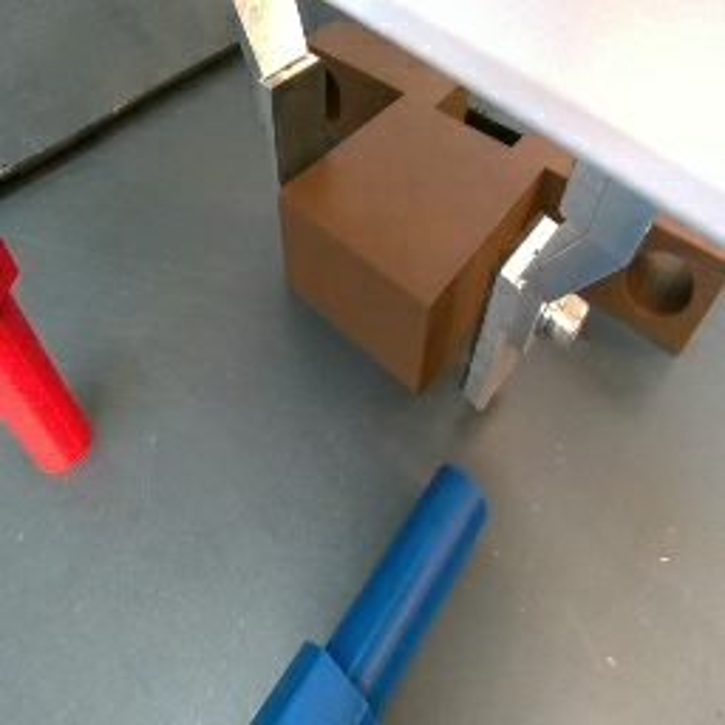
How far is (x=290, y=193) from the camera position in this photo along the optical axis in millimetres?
142

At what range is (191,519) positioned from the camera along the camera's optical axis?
12.0 cm

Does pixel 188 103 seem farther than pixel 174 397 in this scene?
Yes

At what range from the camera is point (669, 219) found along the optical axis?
13.6 centimetres

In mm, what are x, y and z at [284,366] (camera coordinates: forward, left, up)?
(146, 23, 0)

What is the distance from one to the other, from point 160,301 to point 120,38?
0.125m

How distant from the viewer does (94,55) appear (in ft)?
0.685

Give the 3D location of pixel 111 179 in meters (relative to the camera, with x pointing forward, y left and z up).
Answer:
(0.197, 0.109, 0.063)

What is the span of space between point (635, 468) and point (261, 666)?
11.2cm

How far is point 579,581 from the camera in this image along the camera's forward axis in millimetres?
113

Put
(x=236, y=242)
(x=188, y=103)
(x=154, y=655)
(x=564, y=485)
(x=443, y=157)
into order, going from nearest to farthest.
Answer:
(x=154, y=655)
(x=564, y=485)
(x=443, y=157)
(x=236, y=242)
(x=188, y=103)

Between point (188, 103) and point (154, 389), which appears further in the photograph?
point (188, 103)

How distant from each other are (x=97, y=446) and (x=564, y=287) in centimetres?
13.3

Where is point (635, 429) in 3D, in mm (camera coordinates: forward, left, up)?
(136, -87, -15)

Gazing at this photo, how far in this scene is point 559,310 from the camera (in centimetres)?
11.8

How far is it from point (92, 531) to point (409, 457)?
0.289ft

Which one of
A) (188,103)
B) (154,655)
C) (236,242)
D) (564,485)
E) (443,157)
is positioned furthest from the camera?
(188,103)

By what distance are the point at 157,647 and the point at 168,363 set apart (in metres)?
0.067

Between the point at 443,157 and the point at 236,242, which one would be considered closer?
the point at 443,157

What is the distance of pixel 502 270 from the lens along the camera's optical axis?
0.112 meters

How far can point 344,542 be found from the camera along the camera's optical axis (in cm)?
11.7

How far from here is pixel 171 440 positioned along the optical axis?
0.432 feet

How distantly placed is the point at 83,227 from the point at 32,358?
9.0cm
